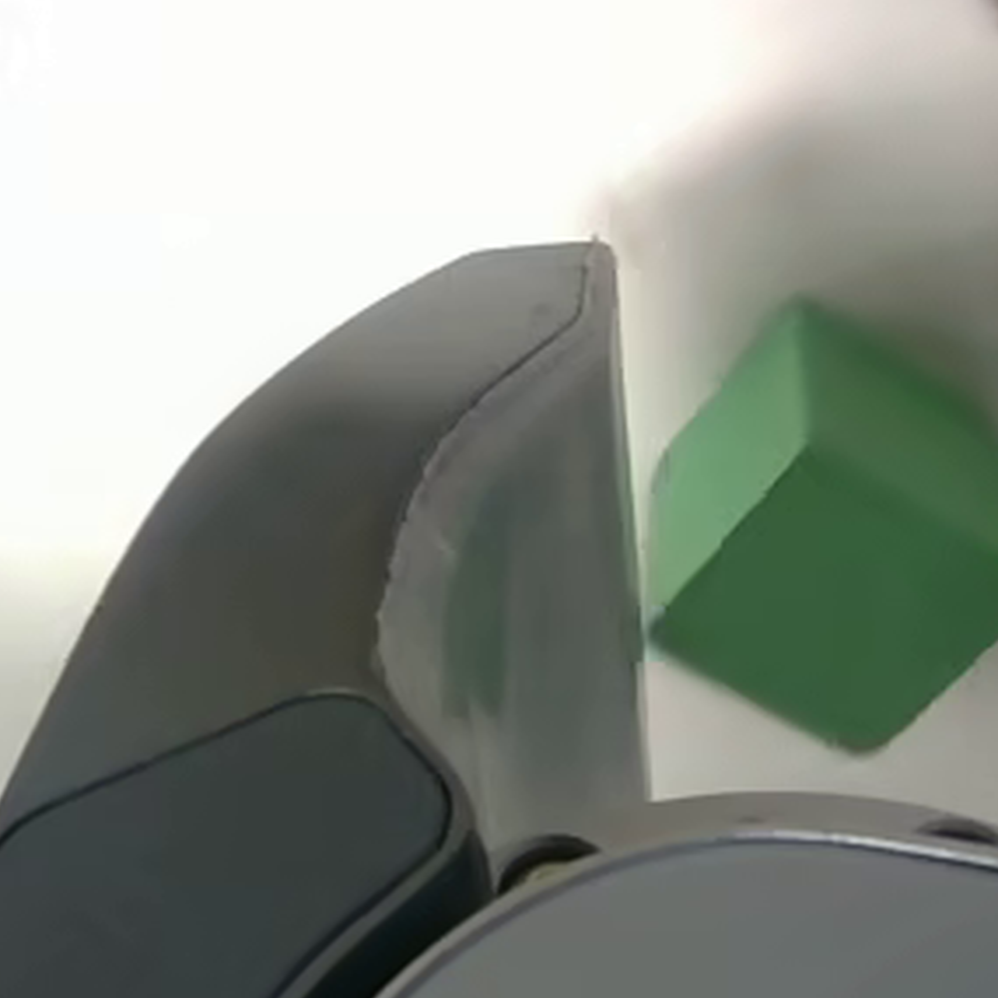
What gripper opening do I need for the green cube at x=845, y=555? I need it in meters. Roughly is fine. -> 0.05 meters
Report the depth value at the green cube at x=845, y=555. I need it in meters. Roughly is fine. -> 0.18 meters
